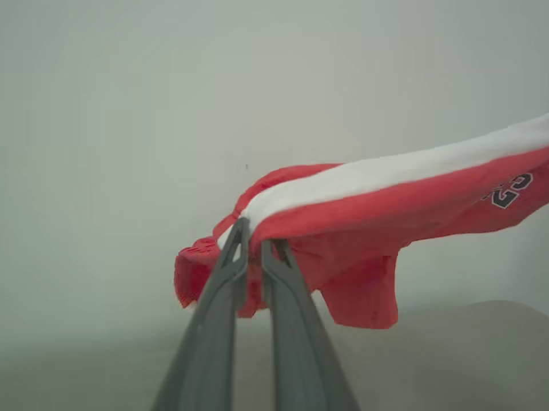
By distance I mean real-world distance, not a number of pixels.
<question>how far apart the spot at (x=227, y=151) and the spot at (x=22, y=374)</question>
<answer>41.0 cm</answer>
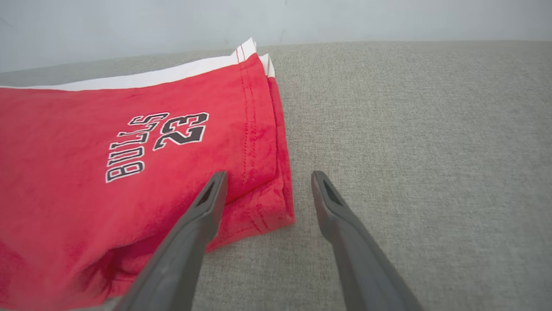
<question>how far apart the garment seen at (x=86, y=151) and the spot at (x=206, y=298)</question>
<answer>11.0 cm</answer>
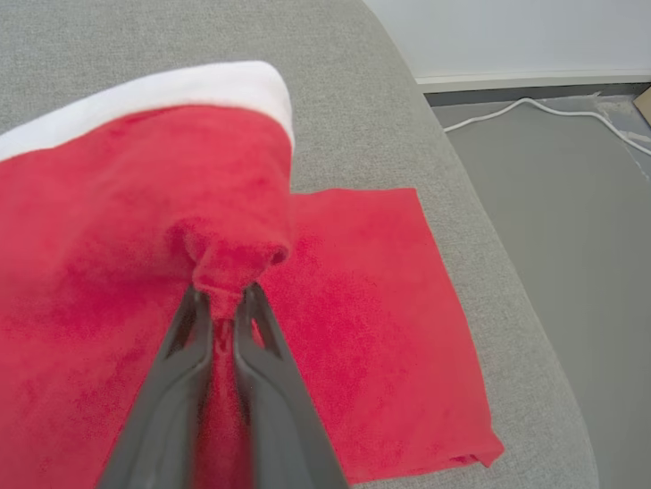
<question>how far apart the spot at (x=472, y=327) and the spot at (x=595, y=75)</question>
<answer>79.6 cm</answer>
